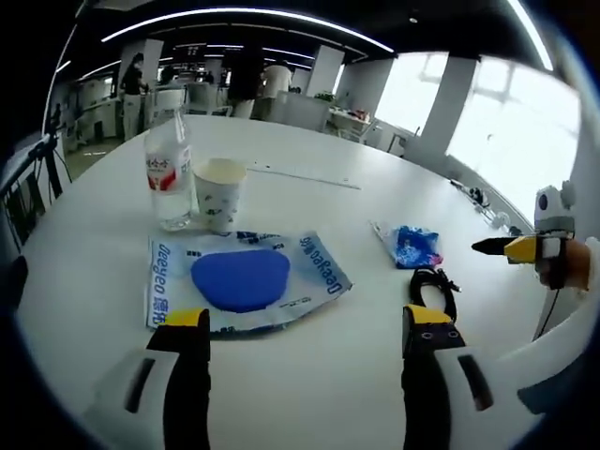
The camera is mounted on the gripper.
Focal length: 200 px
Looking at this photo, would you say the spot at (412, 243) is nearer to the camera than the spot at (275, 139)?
Yes.
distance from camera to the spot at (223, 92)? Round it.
204cm.
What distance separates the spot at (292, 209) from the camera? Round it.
34cm.
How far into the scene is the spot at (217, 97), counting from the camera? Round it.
205cm.
